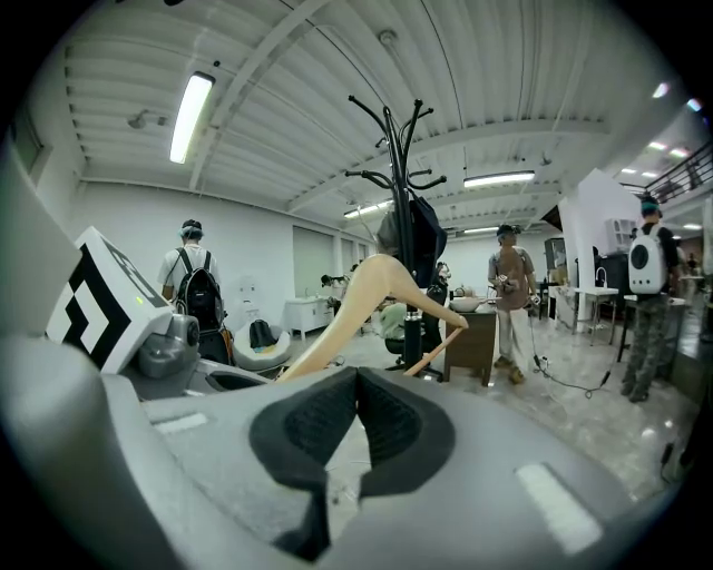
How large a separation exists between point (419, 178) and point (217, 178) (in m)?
3.598

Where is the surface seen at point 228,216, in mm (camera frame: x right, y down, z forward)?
(-2409, -1276, 2592)

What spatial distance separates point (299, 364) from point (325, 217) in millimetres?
4708

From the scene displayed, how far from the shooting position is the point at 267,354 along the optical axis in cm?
220.6

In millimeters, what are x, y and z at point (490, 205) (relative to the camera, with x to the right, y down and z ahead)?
(3529, -2098, 3546)

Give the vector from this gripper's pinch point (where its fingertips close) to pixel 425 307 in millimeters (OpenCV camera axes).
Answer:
(102, -20, 121)

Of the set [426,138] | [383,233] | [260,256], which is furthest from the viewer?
[260,256]

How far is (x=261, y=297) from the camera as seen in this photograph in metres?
2.949

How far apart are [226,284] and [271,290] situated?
0.882 m

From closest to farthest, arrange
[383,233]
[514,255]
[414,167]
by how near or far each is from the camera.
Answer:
[383,233] → [514,255] → [414,167]

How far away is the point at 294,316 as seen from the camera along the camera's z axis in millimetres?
3434

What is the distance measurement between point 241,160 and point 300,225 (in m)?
2.113

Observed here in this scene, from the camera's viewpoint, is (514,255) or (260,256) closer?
(514,255)

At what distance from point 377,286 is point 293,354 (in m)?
2.916

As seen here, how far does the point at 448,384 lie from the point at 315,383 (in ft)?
6.641

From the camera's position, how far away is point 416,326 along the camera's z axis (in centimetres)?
47.1

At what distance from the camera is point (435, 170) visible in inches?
99.13

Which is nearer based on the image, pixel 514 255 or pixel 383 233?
pixel 383 233

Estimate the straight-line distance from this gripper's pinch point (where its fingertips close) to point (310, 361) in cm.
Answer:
3.6

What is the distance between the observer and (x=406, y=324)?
0.484 meters

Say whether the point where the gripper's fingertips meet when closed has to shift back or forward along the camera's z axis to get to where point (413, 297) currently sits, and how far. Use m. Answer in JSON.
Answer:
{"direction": "forward", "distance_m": 0.103}

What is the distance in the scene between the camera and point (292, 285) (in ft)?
12.054

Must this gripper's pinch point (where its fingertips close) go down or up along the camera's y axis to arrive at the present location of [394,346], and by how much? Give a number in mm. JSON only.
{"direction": "down", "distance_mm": 610}

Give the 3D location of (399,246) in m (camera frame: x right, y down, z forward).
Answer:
(0.128, -0.115, 0.499)

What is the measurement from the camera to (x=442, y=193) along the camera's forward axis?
3.281 m

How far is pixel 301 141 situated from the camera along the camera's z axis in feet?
5.917

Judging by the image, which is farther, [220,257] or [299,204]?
[299,204]
